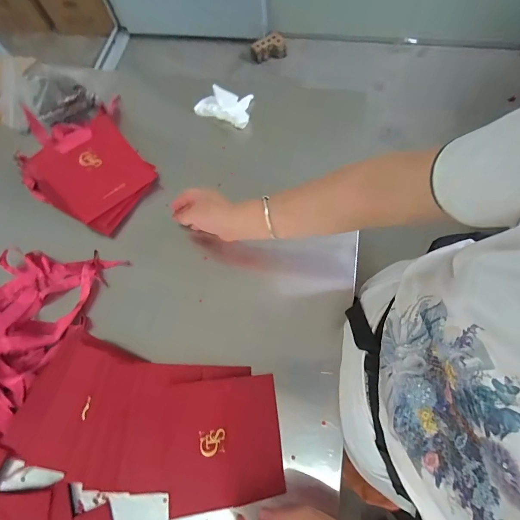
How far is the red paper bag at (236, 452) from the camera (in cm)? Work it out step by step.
Edge pixels: (225, 378), (225, 508)
Real size ≈ 16.1 cm
Size in pixels = 508 - 378 = 130 px
Focal length ≈ 330 px
Depth = focal length × real size / size in pixels = 330 × 16.1 / 130 = 40.9 cm
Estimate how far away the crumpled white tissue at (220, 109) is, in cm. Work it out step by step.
Edge pixels: (196, 103), (249, 121)
Real size ≈ 10.4 cm
Size in pixels = √((249 - 196)² + (121 - 103)²) = 56 px
Depth = focal length × real size / size in pixels = 330 × 10.4 / 56 = 61.3 cm
